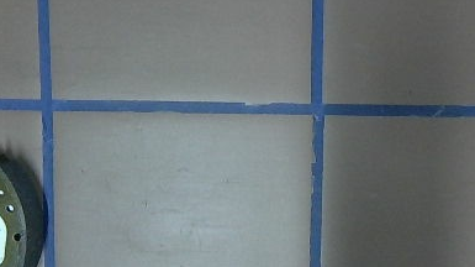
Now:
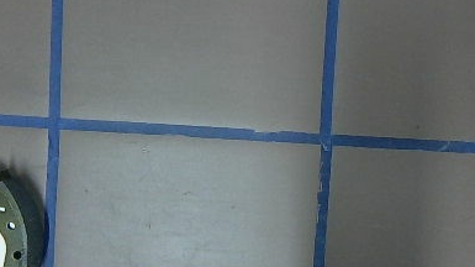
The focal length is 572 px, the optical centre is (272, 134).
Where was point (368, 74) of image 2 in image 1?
[358, 41]
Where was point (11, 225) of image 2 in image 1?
[10, 208]
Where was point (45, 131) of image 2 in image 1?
[38, 113]
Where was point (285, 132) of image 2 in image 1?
[276, 104]
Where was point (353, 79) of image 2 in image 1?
[343, 47]
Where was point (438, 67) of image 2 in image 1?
[430, 30]
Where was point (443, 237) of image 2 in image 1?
[442, 204]
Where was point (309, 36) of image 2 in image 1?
[296, 5]
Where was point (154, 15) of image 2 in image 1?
out of view
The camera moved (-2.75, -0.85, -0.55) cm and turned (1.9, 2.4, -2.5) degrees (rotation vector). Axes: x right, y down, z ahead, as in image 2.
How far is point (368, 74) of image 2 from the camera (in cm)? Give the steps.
In image 1: (358, 41)
Lens distortion: small
Corrected for the turn = (358, 41) rotated by (-1.9, -2.4, 2.5) degrees = (337, 64)
Shift in x = 337 − 368 = -31 px
Pixels from centre = 337 − 272 = 65 px
Depth = (focal length × move right − pixels from centre × move ahead) ÷ shift = (572 × (-2.75) − 65 × (-0.55)) ÷ (-31) = (-1573 − (-35.75)) ÷ (-31) = -1537.25 ÷ (-31) = 49.6 cm
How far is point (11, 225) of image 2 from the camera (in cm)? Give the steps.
In image 1: (10, 208)
Lens distortion: small
Corrected for the turn = (10, 208) rotated by (-1.9, -2.4, 2.5) degrees = (-24, 217)
Shift in x = -24 − 11 = -35 px
Pixels from centre = -24 − 272 = -296 px
Depth = (focal length × move right − pixels from centre × move ahead) ÷ shift = (572 × (-2.75) − (-296) × (-0.55)) ÷ (-35) = (-1573 − 162.8) ÷ (-35) = -1735.8 ÷ (-35) = 49.6 cm
